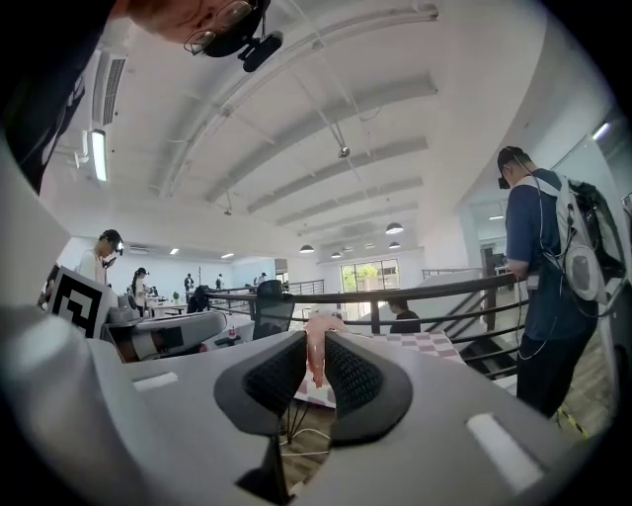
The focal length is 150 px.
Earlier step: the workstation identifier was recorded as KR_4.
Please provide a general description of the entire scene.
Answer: The photograph shows a bright, spacious indoor room with a white ceiling, seen through a wide-angle lens. Dark gripper fingers occupy the lower centre, with a pinkish object visible between them. Several people are present around the room, and dark railings extend across the middle of the view.
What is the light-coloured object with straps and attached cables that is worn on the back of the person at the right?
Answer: It is a backpack.
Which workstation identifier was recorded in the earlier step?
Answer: The recorded workstation identifier was KR_4.
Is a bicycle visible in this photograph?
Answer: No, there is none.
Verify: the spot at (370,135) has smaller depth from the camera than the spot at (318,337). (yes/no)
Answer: no
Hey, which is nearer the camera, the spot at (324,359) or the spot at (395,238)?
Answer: the spot at (324,359)
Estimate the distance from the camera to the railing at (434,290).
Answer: 0.8 m
